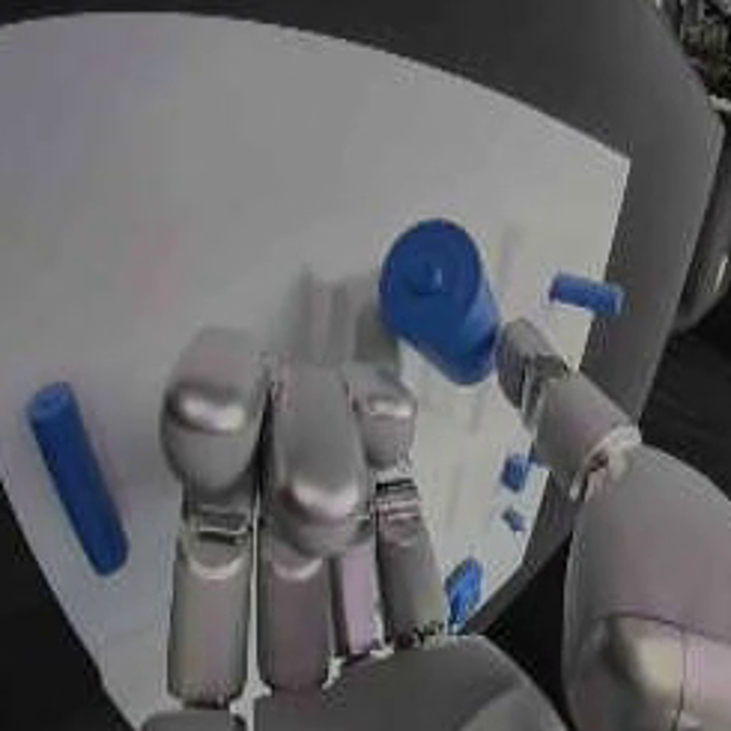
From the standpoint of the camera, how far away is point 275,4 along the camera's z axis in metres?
0.103

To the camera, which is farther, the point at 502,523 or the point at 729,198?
the point at 729,198

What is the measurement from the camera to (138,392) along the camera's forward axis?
0.117m

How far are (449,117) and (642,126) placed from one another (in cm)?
22.9

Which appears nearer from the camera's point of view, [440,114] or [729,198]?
[440,114]

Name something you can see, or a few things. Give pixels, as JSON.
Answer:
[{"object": "blue rod", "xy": [76, 478]}, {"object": "blue cylinder", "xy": [440, 296]}]

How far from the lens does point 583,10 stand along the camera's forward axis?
0.170 m

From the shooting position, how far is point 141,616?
5.53 inches

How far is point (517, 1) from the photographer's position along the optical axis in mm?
147

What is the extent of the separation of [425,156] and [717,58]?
1498mm

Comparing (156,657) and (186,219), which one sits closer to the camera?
(186,219)

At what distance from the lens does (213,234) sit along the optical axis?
116mm

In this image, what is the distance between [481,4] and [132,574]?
0.225 m

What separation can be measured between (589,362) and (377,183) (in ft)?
0.977

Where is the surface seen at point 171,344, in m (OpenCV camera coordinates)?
(-0.060, -0.006, 0.120)

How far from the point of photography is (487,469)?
10.74 inches

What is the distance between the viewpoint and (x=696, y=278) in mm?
1111

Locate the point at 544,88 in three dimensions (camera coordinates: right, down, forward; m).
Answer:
(0.087, -0.119, 0.177)
